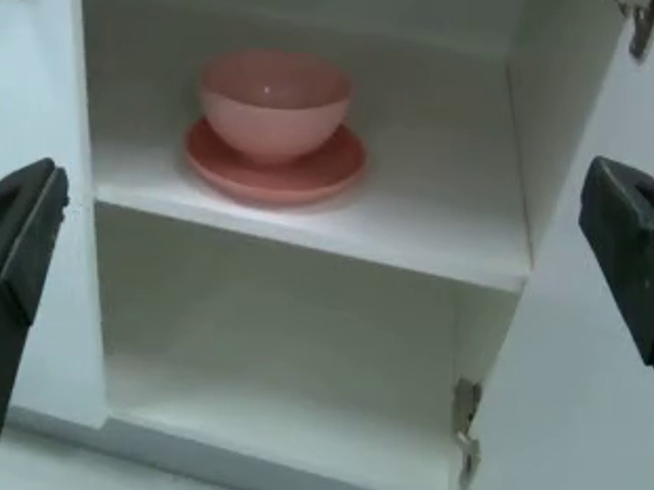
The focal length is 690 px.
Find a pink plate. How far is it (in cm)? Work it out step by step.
Location: (293, 184)
Endpoints: (189, 160), (361, 168)
Span in pixels = √((361 - 189)² + (168 - 160)²) = 172 px
Physical span ≈ 15.5 cm
Depth = focal length × physical span / span in pixels = 690 × 15.5 / 172 = 62.2 cm
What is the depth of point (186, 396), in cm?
77.8
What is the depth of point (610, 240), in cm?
11.6
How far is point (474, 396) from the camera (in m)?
0.66
